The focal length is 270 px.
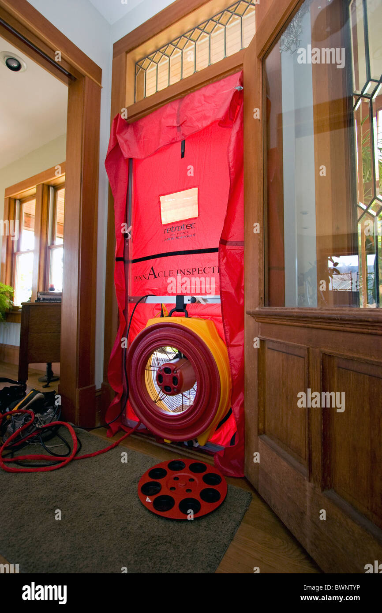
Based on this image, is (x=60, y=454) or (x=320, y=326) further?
(x=60, y=454)

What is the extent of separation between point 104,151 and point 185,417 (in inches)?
77.4

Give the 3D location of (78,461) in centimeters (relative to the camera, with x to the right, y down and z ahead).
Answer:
(-58, 80, 142)

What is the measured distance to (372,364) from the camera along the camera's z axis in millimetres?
689

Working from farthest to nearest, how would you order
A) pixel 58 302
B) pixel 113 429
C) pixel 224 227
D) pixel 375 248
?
pixel 58 302 → pixel 113 429 → pixel 224 227 → pixel 375 248

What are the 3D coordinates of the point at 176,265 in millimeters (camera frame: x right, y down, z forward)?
(-87, -247, 1653)

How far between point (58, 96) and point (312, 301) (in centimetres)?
354

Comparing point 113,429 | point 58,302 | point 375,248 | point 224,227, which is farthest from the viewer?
point 58,302

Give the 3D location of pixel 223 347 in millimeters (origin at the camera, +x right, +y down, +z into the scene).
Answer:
(172, 213, 1427)

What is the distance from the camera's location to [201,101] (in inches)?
59.6

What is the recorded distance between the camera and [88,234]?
1923mm

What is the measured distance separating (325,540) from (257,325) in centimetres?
75

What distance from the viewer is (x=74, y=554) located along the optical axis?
88 cm

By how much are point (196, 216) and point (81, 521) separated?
59.3 inches

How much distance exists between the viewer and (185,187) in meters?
1.63

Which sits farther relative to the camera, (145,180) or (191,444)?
(145,180)

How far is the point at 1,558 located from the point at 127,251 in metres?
1.60

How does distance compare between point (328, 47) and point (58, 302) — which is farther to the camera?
point (58, 302)

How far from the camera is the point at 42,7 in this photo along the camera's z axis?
5.45 feet

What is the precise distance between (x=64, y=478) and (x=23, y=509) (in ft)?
0.68

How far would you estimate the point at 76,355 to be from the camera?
187 cm

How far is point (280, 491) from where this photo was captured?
1031 mm

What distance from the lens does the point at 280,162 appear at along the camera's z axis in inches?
49.3
